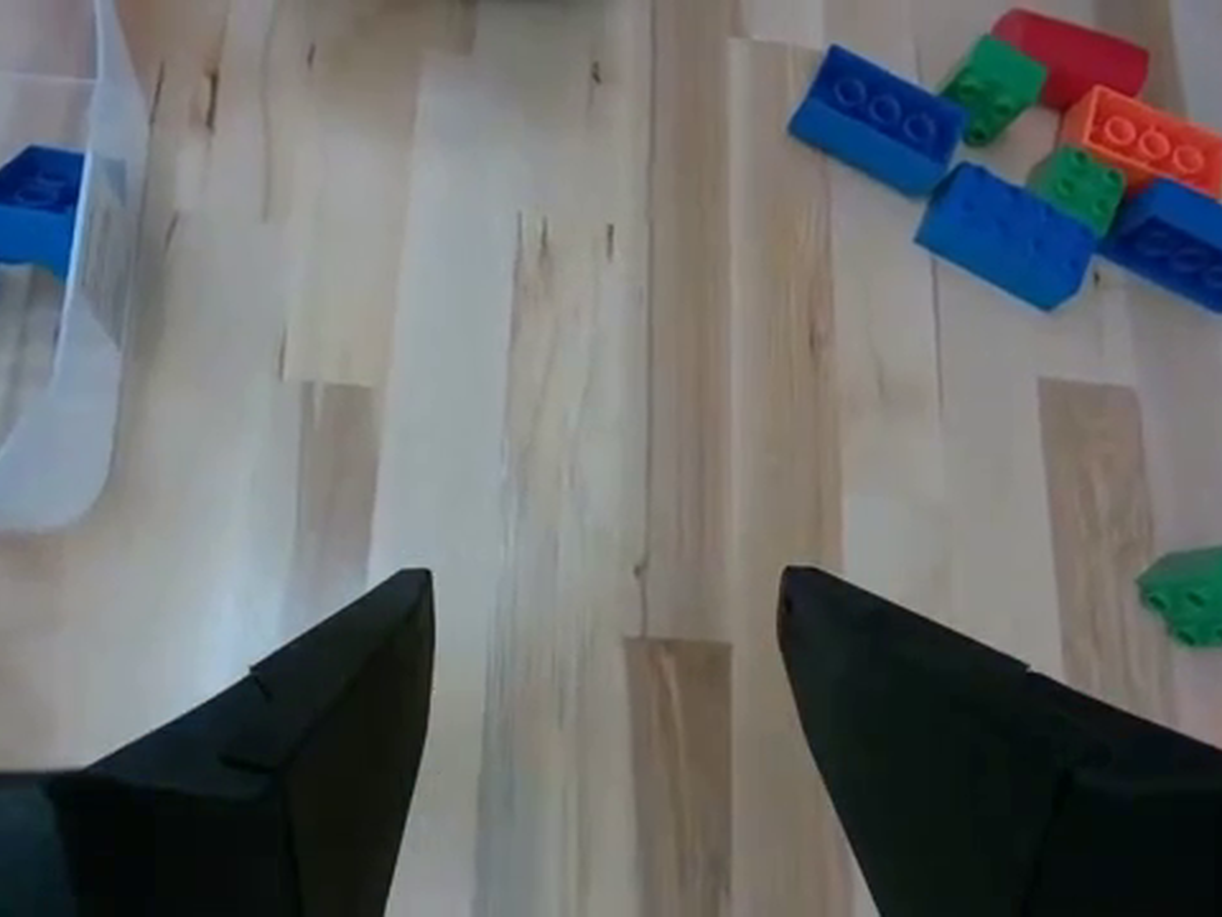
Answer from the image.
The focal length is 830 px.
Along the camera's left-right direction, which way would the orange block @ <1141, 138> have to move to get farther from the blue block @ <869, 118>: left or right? Right
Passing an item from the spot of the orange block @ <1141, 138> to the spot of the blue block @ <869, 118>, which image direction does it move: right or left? Left
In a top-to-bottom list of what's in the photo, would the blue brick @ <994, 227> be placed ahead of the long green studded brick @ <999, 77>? No
